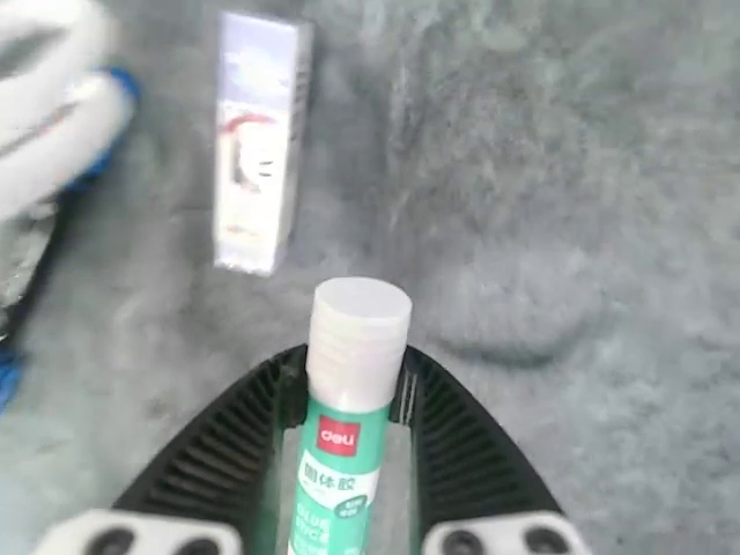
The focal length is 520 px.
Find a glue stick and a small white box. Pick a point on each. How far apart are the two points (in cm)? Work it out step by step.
Glue stick: pixel (349, 452), depth ≈ 11.9 cm
Small white box: pixel (260, 132), depth ≈ 12.3 cm
Gap in the image plane ≈ 7.7 cm
Depth gap = 12.3 - 11.9 = 0.4 cm
Total distance = sqrt(gap in the image plane^2 + depth gap^2) = sqrt(7.7^2 + 0.4^2) = 7.7 cm
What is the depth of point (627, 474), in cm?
18.4
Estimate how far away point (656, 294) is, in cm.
15.4
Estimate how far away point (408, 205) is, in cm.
14.3
